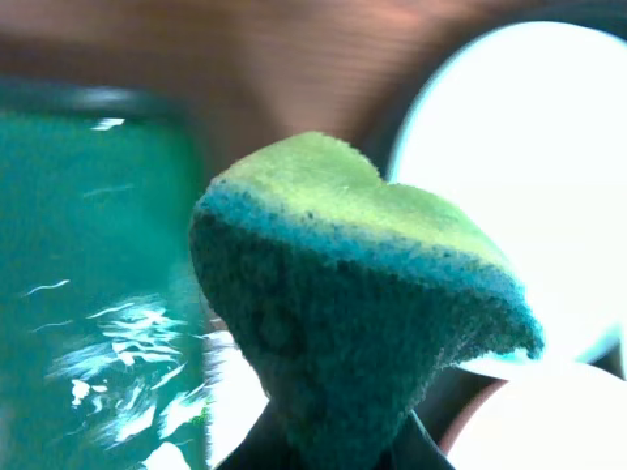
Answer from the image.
Between the point at (332, 417) and the point at (427, 156), the one more in the foreground is the point at (332, 417).
Between the sponge near (348, 313) and the point at (365, 129), the one that lies farther from the camera is the point at (365, 129).
The distance from the camera to the point at (25, 89) is 16.4 centimetres.
The point at (7, 274) has a depth from the camera of 17.0 centimetres.
The z-distance from the camera to the point at (555, 90) is 23.1 centimetres.
A straight line from the point at (7, 274) to the sponge near (348, 313) would be 16.4 centimetres long.
